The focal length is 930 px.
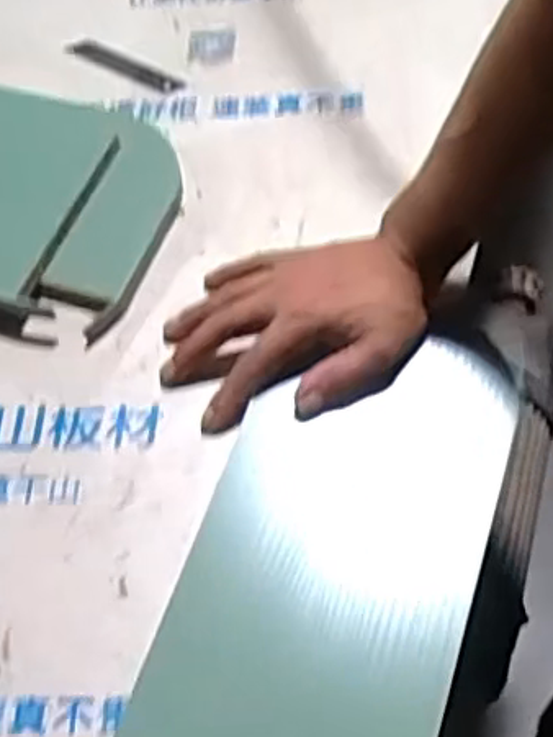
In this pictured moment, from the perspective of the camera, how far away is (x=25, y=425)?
1.793ft

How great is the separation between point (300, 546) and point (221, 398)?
423 mm

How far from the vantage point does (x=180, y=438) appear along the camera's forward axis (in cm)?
53.6

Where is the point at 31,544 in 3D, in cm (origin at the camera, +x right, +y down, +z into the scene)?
(-13.3, 9.7, 50.3)

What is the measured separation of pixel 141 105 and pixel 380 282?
270 millimetres

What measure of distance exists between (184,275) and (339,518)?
0.407m

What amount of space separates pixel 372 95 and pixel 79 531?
1.611ft

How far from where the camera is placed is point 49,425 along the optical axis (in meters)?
0.546

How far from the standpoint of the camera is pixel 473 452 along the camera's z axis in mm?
930

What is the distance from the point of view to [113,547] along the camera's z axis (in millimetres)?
501

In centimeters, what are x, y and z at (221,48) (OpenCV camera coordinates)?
(-4.1, -24.2, 72.7)

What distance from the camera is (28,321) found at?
0.583m

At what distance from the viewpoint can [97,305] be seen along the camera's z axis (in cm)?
58.6

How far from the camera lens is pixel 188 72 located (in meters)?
0.700

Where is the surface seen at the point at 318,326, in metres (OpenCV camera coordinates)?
(0.023, -0.022, 0.515)

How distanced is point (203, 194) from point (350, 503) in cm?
40.2

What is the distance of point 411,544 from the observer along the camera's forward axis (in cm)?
93.1

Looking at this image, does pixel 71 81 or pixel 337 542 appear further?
pixel 337 542

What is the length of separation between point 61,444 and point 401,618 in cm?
51.2
